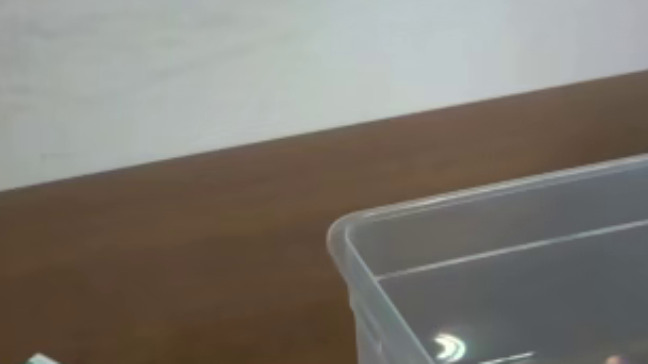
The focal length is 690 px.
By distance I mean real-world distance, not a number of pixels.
Euclidean distance point x=126, y=92 to point x=595, y=269 = 0.39 meters
measured distance point x=384, y=20 to point x=491, y=145 = 0.14 meters
depth to point x=491, y=145 = 0.60 meters
point x=365, y=316 to point x=244, y=162 straight line = 0.35 meters
point x=126, y=92 camera range = 0.58 meters
point x=90, y=92 vs point x=365, y=316 depth delta = 0.30 meters
lens-to-point x=384, y=20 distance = 0.63 meters
point x=244, y=162 depth value = 0.60 meters
